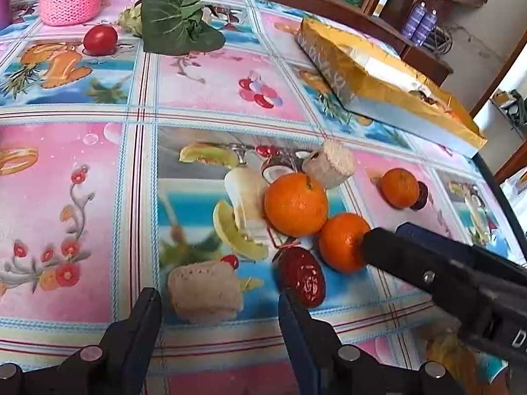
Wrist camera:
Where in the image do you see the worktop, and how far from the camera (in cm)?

(x=51, y=205), 14.0cm

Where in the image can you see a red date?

(x=303, y=276)

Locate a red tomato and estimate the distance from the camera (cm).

(x=100, y=40), 21.9cm

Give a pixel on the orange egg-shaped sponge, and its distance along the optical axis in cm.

The camera can't see the orange egg-shaped sponge from here.

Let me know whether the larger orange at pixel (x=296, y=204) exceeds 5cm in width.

No

